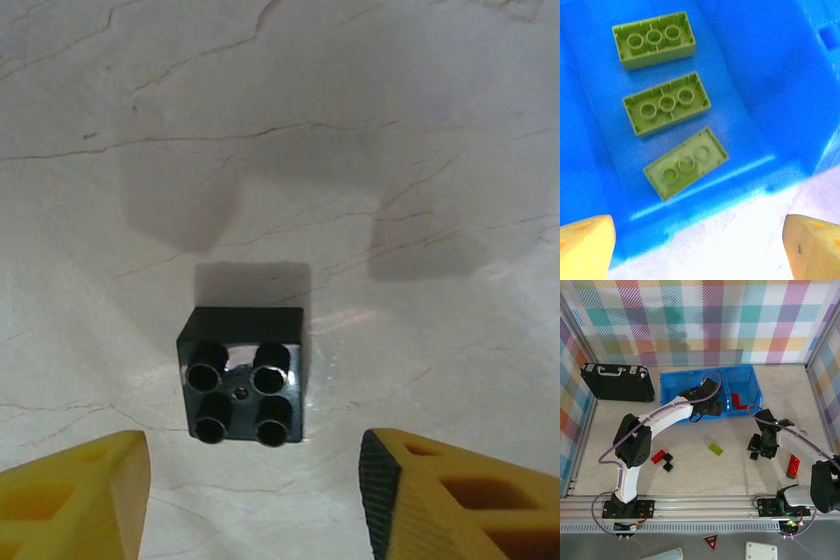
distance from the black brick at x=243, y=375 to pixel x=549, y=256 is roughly 0.082 m
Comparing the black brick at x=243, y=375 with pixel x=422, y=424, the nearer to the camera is the black brick at x=243, y=375.
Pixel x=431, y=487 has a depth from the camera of 0.067 m.
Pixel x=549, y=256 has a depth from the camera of 0.117 m.
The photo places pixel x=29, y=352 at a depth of 0.142 m.
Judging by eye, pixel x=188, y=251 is 0.124 m from the camera.
